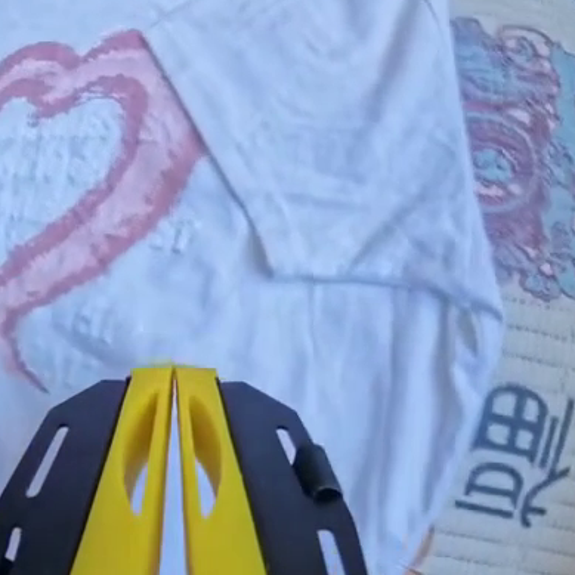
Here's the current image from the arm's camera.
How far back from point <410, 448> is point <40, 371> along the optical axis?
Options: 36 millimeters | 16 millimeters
36 millimeters
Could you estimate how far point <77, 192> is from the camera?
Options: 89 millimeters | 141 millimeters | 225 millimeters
225 millimeters
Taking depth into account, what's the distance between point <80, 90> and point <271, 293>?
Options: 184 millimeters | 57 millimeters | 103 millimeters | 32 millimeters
184 millimeters
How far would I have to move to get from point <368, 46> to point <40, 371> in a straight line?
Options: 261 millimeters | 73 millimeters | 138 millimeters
261 millimeters
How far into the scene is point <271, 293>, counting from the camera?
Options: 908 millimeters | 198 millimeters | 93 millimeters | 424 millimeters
198 millimeters
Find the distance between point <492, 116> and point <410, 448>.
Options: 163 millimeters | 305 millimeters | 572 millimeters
163 millimeters
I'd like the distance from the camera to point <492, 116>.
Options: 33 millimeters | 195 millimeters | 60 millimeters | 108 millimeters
195 millimeters
